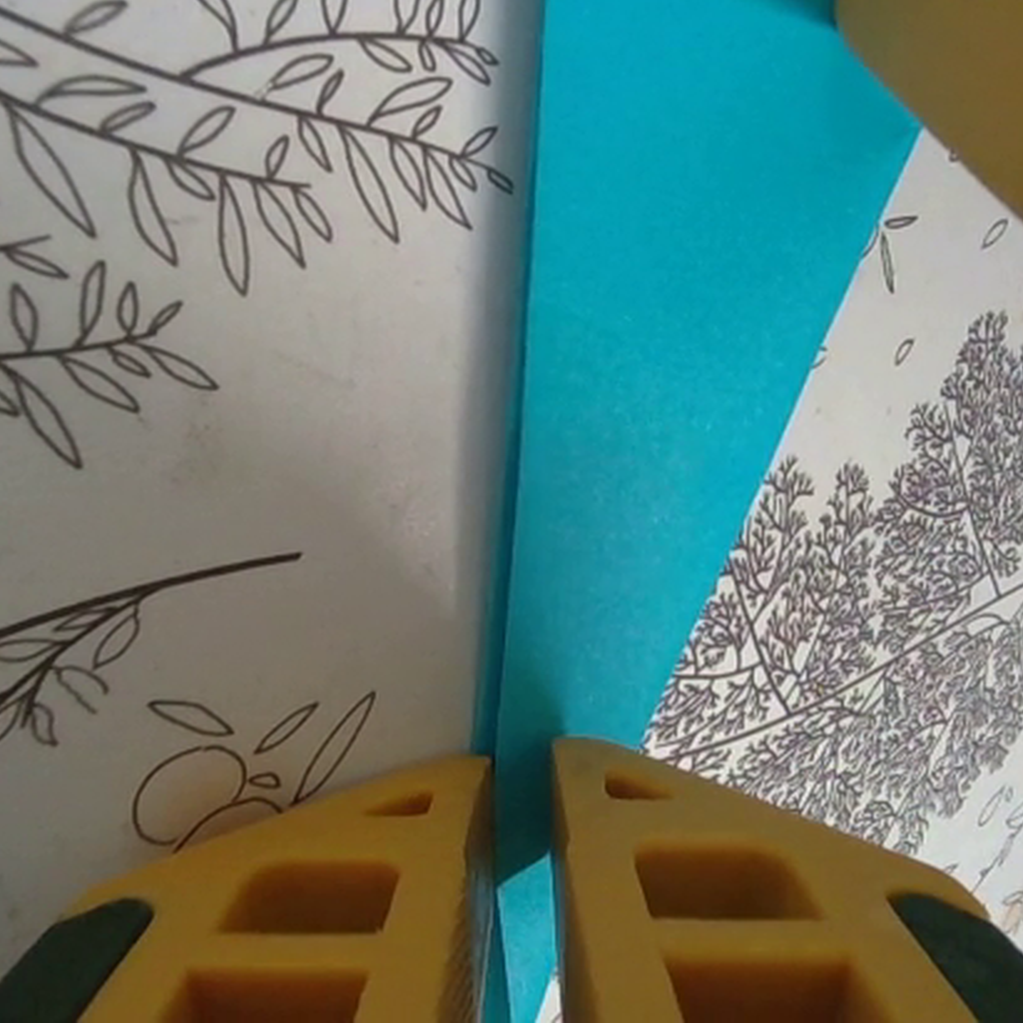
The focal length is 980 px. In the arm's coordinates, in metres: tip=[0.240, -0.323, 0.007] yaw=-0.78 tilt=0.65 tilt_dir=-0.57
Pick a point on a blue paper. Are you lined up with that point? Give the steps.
Blue paper: pixel (718, 145)
Spot straight below the gripper: (513, 790)
Offset right in the image ~ 0.021 m
Offset up in the image ~ 0.059 m
Image right, in the arm's axes = (cos(yaw), sin(yaw)) = (cos(-0.78), sin(-0.78)) = (0.711, -0.703)
Image up, in the arm's axes = (-sin(yaw), cos(yaw)) = (0.703, 0.711)
Move = offset right * image right + offset up * image up = 0.021 * (0.711, -0.703) + 0.059 * (0.703, 0.711) = (0.056, 0.027) m
Goal = tip + move = (0.240, -0.323) + (0.056, 0.027) = (0.296, -0.296) m
Distance to move = sqrt(0.056**2 + 0.027**2) = 0.062 m
Lined up (within 0.02 m)? 0.062 >= 0.02, so no
